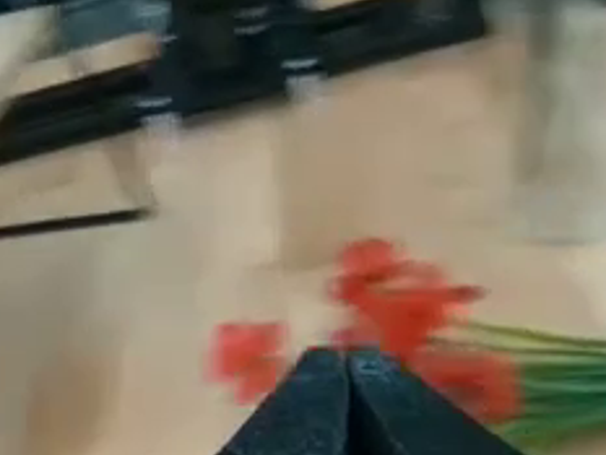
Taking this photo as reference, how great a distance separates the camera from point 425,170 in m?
0.504

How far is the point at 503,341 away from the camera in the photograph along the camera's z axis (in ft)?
1.205

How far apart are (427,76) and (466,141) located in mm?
88

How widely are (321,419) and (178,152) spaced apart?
0.522 metres

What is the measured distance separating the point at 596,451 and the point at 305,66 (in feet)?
1.175

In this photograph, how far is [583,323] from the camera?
1.262 ft

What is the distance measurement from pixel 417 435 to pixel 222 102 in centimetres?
54.7

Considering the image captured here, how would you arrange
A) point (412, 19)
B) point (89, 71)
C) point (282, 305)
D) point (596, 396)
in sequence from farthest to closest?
point (89, 71) > point (412, 19) > point (282, 305) > point (596, 396)

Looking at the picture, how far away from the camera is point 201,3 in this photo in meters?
0.579

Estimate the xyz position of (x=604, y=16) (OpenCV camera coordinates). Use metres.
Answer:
(0.204, -0.144, 0.593)

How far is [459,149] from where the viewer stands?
51.3cm

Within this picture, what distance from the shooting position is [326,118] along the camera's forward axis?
1.894 ft

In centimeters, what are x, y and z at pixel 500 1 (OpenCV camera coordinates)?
(8.4, -9.8, 37.2)

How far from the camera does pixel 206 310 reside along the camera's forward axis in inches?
17.82

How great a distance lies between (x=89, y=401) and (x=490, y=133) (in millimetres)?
281

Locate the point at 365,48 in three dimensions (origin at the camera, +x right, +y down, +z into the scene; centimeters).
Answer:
(4.3, -12.8, 60.8)

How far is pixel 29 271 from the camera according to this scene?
1.709 ft

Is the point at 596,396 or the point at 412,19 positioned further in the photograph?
the point at 412,19

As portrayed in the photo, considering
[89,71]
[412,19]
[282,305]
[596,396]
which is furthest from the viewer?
[89,71]

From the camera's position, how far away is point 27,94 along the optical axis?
2.235 ft

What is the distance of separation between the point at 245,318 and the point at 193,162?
0.170m
